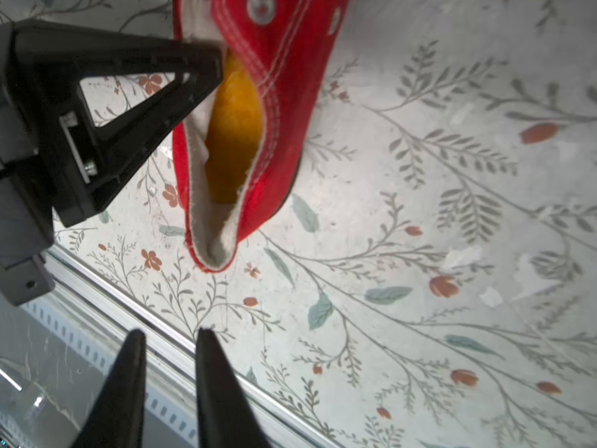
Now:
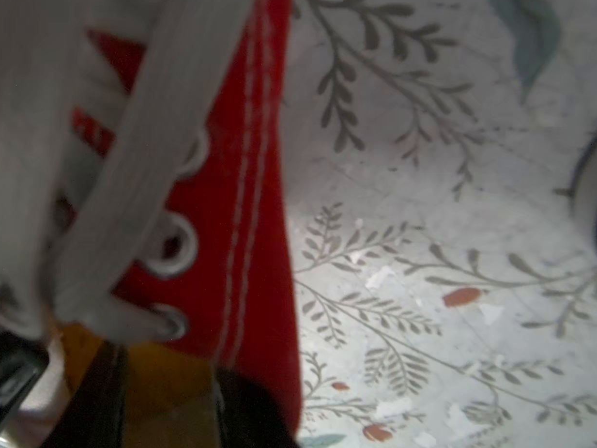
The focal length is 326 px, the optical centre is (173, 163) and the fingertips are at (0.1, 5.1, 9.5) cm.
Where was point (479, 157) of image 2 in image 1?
out of view
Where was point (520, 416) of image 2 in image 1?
[591, 270]
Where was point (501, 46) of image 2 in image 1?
out of view
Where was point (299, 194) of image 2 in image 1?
[401, 35]
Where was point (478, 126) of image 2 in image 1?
out of view
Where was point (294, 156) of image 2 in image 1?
[401, 0]
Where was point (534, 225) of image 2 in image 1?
out of view
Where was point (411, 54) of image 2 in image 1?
out of view
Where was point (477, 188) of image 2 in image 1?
[560, 22]
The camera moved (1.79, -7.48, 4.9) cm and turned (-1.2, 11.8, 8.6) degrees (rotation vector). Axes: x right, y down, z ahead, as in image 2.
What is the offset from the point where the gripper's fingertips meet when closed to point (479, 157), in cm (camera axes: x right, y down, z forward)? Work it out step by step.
Match in image 1: out of view, so can't triangulate
Depth by eye ≈ 8.8 cm
Right of the camera = (x - centre x) * depth / focal length = (479 - 173) * 8.8 / 326 = 8.3 cm
Down from the camera = (y - centre y) * depth / focal length = (157 - 163) * 8.8 / 326 = -0.2 cm
Offset = (right, down, depth) - fingertips = (8.3, -0.2, 8.8) - (0.1, 5.1, 9.5) = (8.2, -5.3, -0.7) cm
Would the fingertips close on that exact spot? no
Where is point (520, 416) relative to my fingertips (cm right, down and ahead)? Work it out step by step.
Match in image 1: (591, 270)
Lens distortion: small
Without the rotation = (591, 270) rotated by (1.2, -11.8, -8.6) degrees = (456, 196)
Disparity in y = 196 - 416 = -220 px
Pixels from centre = 196 - 163 = 33 px
Depth = (focal length * move down - pixels from centre * move ahead) / disparity = (326 * (-7.48) - 33 * 4.9) / (-220) = (-2438.48 - 161.7) / (-220) = -2600.18 / (-220) = 11.8 cm
Right of the camera ≈ 12.6 cm
Down from the camera ≈ 8.6 cm
Offset = (right, down, depth) - fingertips = (12.6, 8.6, 11.8) - (0.1, 5.1, 9.5) = (12.5, 3.5, 2.3) cm
Would the fingertips close on that exact spot? no
